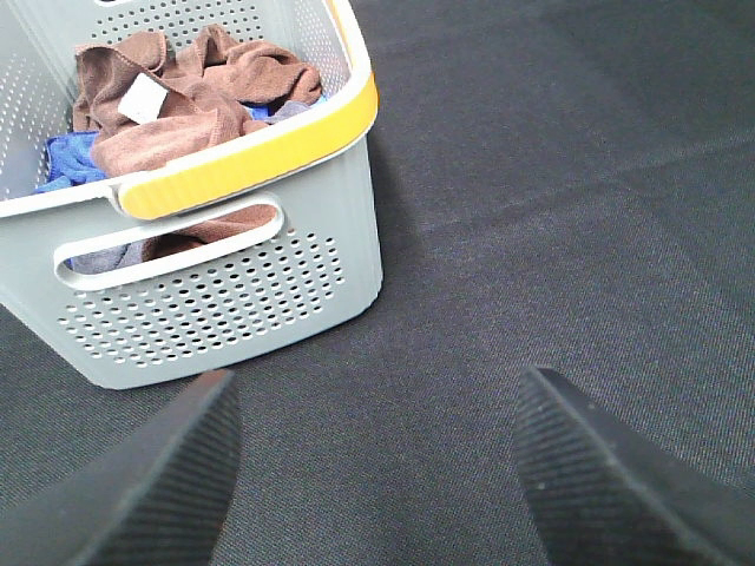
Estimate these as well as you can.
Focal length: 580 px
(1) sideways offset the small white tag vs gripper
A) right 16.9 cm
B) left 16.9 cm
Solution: B
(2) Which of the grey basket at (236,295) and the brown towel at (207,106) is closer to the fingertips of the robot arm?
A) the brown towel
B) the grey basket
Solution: B
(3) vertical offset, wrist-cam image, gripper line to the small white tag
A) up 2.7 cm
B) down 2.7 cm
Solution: A
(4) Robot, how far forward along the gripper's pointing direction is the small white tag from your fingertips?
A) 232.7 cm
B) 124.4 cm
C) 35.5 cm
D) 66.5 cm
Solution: C
